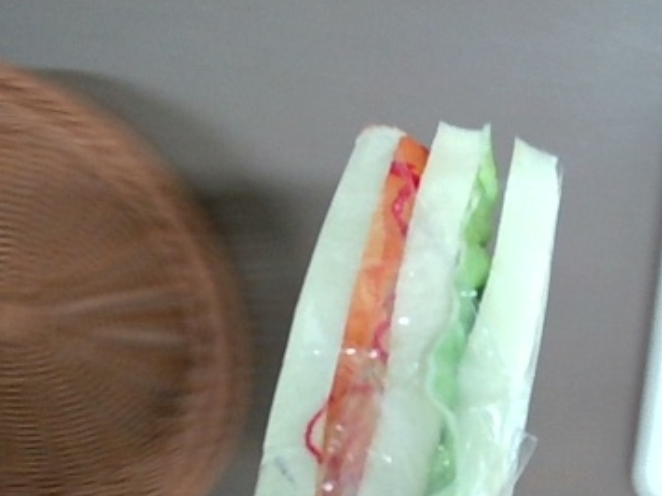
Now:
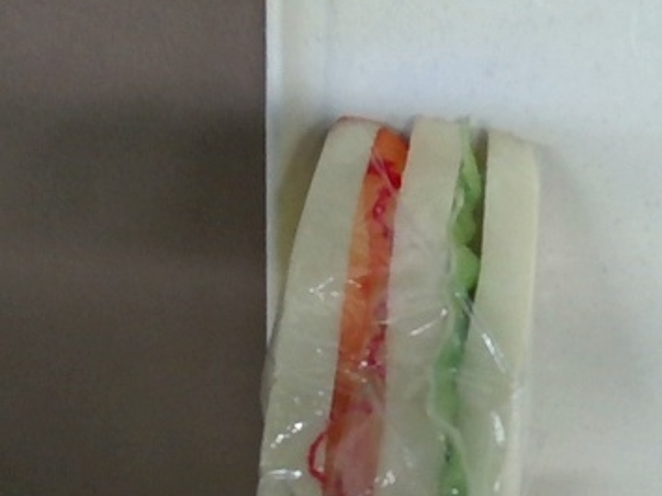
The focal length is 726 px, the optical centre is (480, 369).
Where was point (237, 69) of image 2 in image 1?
out of view
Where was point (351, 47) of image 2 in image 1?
out of view
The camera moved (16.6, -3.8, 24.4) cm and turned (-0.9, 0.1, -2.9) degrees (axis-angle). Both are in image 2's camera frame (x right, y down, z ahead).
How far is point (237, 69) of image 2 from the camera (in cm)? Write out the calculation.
Match in image 1: out of view, so can't triangulate
Depth by eye ≈ 16.8 cm
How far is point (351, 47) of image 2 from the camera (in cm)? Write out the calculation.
Match in image 1: out of view, so can't triangulate
Depth by eye ≈ 16.3 cm
